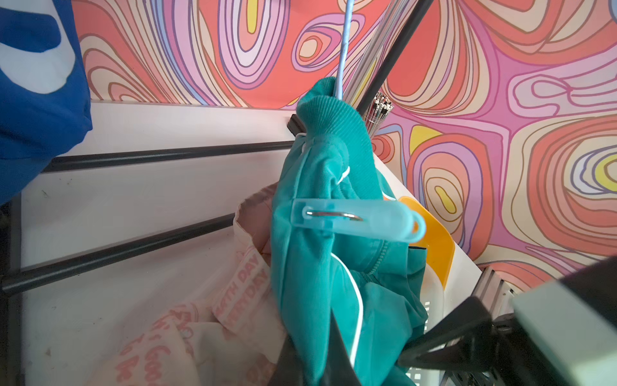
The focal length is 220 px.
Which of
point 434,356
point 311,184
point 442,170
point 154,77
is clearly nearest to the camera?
point 311,184

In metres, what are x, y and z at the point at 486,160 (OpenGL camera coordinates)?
(0.496, 0.077, -0.603)

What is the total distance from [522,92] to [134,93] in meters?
0.921

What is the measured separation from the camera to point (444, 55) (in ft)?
2.097

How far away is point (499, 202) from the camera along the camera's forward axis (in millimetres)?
598

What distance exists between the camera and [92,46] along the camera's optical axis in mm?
401

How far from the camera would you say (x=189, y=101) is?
56.7 centimetres

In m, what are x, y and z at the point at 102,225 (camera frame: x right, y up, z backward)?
(-0.288, -0.047, -0.299)

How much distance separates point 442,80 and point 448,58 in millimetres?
56

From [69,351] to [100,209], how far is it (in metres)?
0.167

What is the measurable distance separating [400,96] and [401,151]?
181 mm

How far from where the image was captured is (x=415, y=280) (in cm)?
24.7

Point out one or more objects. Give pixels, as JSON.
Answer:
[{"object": "translucent light-blue plastic clothespin", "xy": [357, 219]}]

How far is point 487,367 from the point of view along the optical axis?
18.1cm

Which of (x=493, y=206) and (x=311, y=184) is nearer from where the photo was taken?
(x=311, y=184)

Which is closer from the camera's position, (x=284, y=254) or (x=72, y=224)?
(x=284, y=254)

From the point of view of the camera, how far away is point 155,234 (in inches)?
12.62

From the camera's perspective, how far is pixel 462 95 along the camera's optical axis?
0.622 meters
